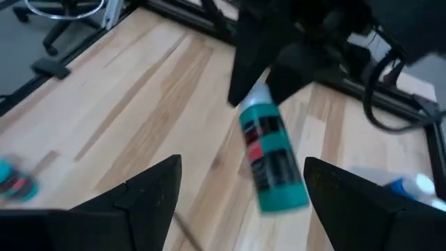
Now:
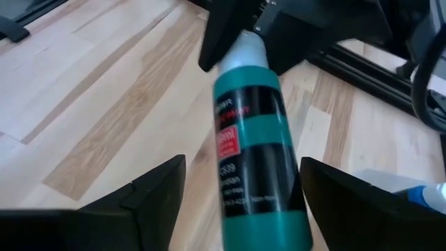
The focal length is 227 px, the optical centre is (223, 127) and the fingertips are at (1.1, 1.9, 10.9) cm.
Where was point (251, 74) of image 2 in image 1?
[262, 109]
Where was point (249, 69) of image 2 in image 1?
[261, 106]
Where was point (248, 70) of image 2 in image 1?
[260, 107]
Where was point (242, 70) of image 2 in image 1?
[257, 106]
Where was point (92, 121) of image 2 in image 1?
[126, 140]
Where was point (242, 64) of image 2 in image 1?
[257, 103]
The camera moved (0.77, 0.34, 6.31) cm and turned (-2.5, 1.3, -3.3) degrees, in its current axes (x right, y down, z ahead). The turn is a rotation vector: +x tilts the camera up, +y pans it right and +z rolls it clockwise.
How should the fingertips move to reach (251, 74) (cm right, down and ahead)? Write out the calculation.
Same point in image 1: (262, 109)
Lens distortion: small
With the camera's turn undone = (262, 109) rotated by (2.5, -1.3, 3.3) degrees = (258, 101)
Shift in y = 101 - 74 = 27 px
Pixels from centre = 101 - 127 = -26 px
Depth = (focal length · move down - pixels from centre · move ahead) / shift = (227 · 0.34 - (-26) · 6.31) / 27 = (77.18 - (-164.06)) / 27 = 241.24 / 27 = 8.9 cm
Right of the camera = (x - centre x) · depth / focal length = (251 - 223) · 8.9 / 227 = 1.1 cm
Down from the camera = (y - centre y) · depth / focal length = (74 - 127) · 8.9 / 227 = -2.1 cm
Offset = (right, down, depth) - fingertips = (1.1, -2.1, 8.9) - (1.1, 1.9, 10.9) = (0.0, -4.0, -2.0) cm
Between the fingers? no
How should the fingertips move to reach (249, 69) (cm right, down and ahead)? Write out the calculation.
Same point in image 1: (261, 106)
Lens distortion: small
With the camera's turn undone = (261, 106) rotated by (2.5, -1.3, 3.3) degrees = (257, 98)
Shift in y = 98 - 69 = 29 px
Pixels from centre = 98 - 127 = -29 px
Depth = (focal length · move down - pixels from centre · move ahead) / shift = (227 · 0.34 - (-29) · 6.31) / 29 = (77.18 - (-182.99)) / 29 = 260.17 / 29 = 9.0 cm
Right of the camera = (x - centre x) · depth / focal length = (249 - 223) · 9.0 / 227 = 1.0 cm
Down from the camera = (y - centre y) · depth / focal length = (69 - 127) · 9.0 / 227 = -2.3 cm
Offset = (right, down, depth) - fingertips = (1.0, -2.3, 9.0) - (1.1, 1.9, 10.9) = (-0.1, -4.2, -1.9) cm
Between the fingers? no
